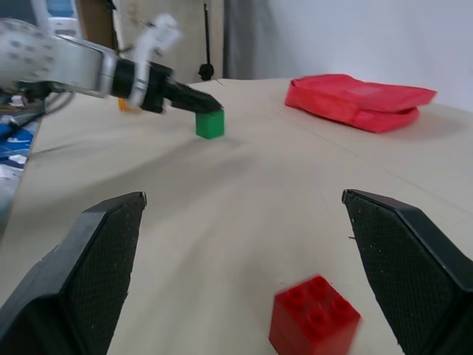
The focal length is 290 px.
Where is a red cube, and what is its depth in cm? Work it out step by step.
Pixel: (315, 317)
Opposite edges: (271, 315), (360, 315)
Size in the image = 360 - 271 = 89 px
Real size ≈ 4.3 cm
Distance from the camera = focal length × real size / size in the image = 290 × 4.3 / 89 = 14.0 cm
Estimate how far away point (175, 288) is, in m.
0.190
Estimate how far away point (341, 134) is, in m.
0.452
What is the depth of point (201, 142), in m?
0.409
